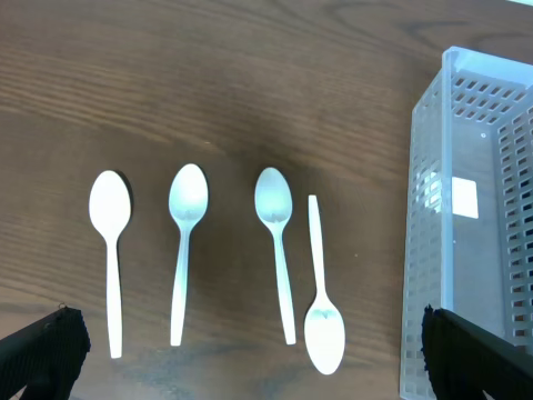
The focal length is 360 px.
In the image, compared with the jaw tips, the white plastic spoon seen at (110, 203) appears higher.
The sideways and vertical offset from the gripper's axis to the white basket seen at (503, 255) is 0.263 m right and 0.142 m down.
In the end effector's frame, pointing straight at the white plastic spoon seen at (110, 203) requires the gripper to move down.
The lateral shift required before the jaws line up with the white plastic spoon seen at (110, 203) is 0.132 m left.
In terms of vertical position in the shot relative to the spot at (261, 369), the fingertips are further up.
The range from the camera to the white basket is 0.371 m.
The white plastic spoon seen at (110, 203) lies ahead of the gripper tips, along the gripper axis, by 0.234 m.
